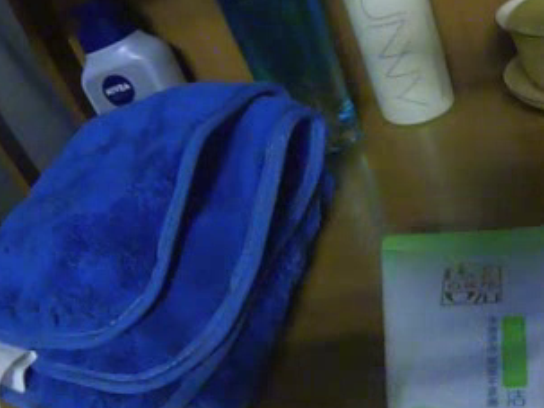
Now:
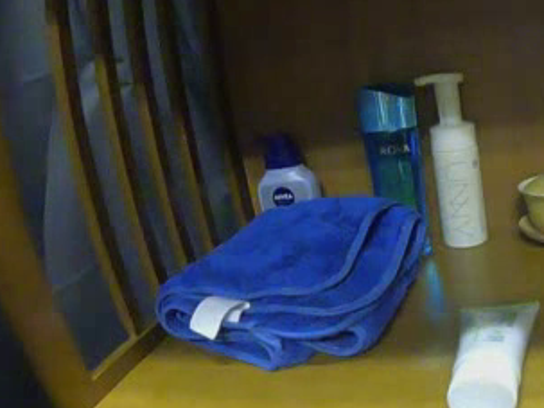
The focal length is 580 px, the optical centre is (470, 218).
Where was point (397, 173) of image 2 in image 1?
[282, 16]
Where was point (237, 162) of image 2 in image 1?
[56, 45]
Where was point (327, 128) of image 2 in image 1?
out of view
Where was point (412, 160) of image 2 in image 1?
out of view
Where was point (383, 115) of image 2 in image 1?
out of view
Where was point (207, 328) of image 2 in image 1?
out of view
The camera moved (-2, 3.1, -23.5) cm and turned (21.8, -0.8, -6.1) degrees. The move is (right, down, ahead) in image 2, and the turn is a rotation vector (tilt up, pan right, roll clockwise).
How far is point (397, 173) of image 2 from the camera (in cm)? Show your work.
Same point in image 1: (282, 16)
Lens distortion: too large to triangulate
Depth ≈ 52.0 cm
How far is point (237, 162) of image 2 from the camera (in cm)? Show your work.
Same point in image 1: (56, 45)
Lens distortion: too large to triangulate
Depth ≈ 58.1 cm
